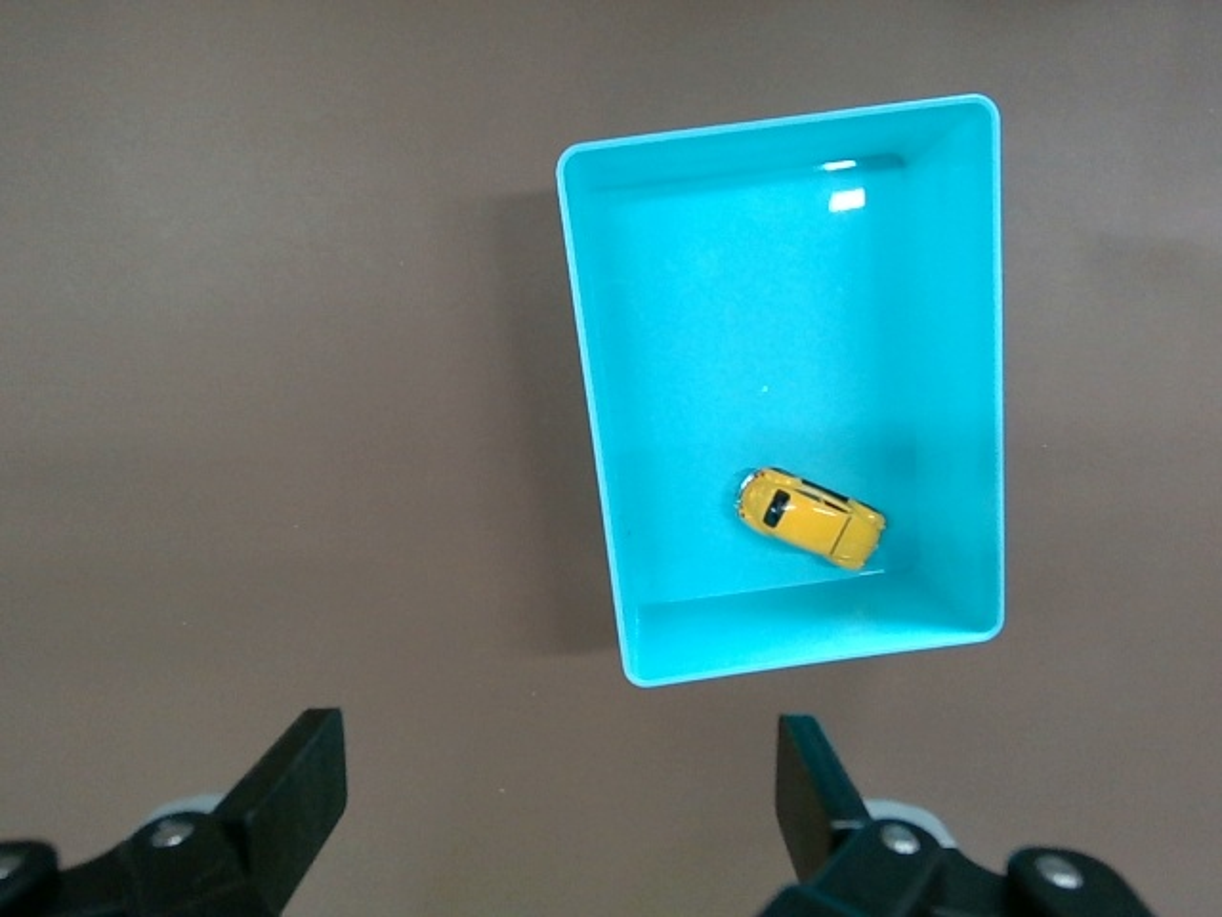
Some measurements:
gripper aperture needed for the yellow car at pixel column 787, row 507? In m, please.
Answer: Approx. 0.044 metres
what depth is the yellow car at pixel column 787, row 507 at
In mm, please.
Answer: Approx. 510 millimetres
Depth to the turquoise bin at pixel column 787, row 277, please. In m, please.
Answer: Approx. 0.508 metres
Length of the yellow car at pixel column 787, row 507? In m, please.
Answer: Approx. 0.103 metres
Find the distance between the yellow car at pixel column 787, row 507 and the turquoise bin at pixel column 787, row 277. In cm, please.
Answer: Approx. 15.8 centimetres
